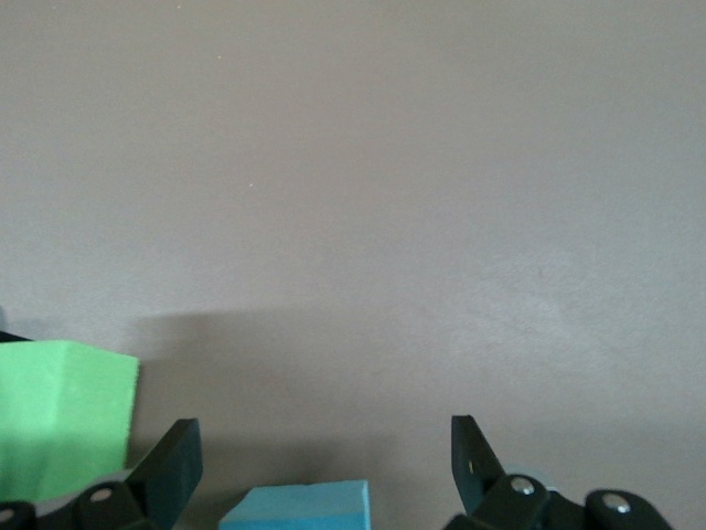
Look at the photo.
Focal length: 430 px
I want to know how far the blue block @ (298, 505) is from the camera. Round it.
19 centimetres

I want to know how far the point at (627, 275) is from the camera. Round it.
25 centimetres

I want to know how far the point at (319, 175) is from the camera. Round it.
28 centimetres

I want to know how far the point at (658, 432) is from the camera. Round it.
23 centimetres

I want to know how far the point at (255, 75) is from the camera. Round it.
30 centimetres

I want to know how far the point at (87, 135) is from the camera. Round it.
29 centimetres

